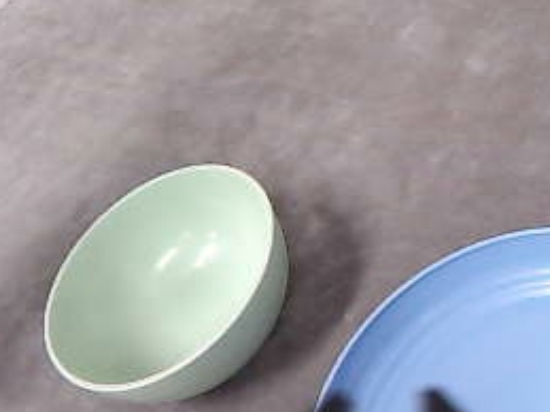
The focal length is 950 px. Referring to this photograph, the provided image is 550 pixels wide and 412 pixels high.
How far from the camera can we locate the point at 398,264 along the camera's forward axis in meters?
0.494

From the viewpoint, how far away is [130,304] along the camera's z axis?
0.568 meters

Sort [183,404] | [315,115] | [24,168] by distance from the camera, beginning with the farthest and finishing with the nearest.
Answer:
1. [24,168]
2. [315,115]
3. [183,404]

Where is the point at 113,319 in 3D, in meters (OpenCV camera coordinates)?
(-0.091, 0.065, 0.561)

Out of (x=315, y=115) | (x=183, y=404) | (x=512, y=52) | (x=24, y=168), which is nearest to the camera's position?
(x=183, y=404)

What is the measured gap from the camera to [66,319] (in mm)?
538

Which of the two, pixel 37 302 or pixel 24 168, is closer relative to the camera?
pixel 37 302

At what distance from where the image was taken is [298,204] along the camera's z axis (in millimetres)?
560

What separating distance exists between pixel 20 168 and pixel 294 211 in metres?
0.261

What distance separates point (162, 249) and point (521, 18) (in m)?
0.254

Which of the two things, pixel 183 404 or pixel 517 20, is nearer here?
pixel 183 404

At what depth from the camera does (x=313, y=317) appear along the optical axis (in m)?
0.502

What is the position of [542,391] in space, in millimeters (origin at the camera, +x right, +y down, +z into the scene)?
(115, 81, 405)

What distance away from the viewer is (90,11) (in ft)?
2.701

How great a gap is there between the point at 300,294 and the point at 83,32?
38.7 cm

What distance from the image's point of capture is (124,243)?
0.570 metres

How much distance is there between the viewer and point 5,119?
78.2 cm

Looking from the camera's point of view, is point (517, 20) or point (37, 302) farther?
point (37, 302)

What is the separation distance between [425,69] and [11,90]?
0.382 m

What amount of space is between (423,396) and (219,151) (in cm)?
25.3

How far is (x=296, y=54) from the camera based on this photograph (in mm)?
650

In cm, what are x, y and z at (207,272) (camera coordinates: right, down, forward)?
(-3.8, 3.8, 55.5)

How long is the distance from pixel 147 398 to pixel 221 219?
0.382ft
